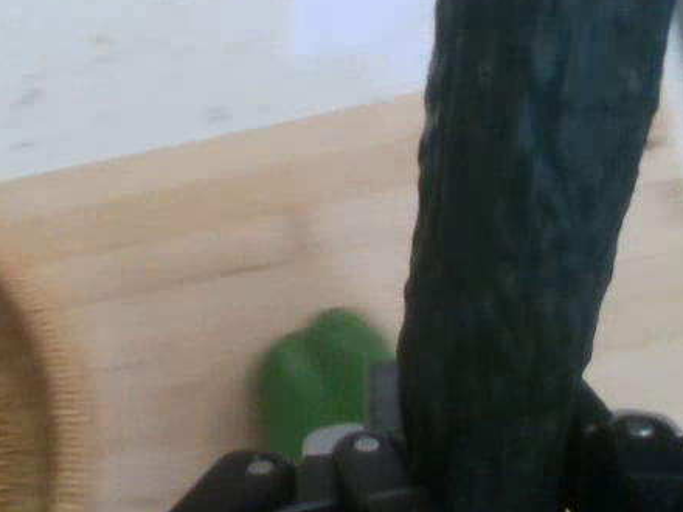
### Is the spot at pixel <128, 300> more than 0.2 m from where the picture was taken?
Yes.

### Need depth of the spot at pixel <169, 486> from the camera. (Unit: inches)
16.3 in.

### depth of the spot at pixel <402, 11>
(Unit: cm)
47.5 cm.

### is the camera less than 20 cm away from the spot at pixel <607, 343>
No.

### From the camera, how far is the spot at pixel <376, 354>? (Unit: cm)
36.9 cm.

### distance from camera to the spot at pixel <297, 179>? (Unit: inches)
17.7 in.

